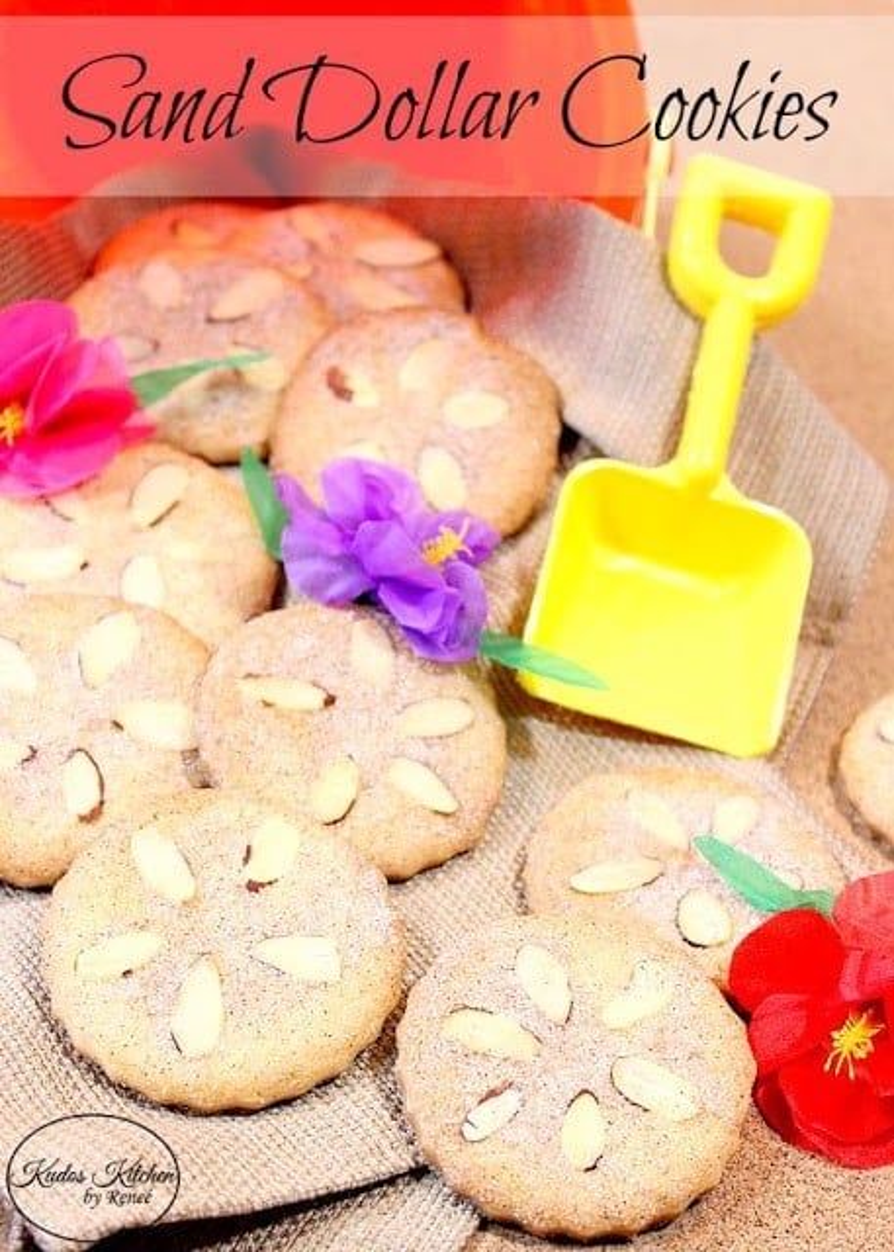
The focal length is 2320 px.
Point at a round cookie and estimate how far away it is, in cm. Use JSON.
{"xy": [223, 953], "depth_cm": 48.6}
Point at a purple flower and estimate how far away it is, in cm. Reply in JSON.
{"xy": [390, 554], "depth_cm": 53.7}
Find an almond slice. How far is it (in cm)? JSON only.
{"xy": [490, 1035], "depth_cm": 47.9}
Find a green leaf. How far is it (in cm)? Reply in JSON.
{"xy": [758, 881], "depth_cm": 51.2}
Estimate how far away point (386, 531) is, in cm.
53.7
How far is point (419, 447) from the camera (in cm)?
59.0
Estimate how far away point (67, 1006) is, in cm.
48.2
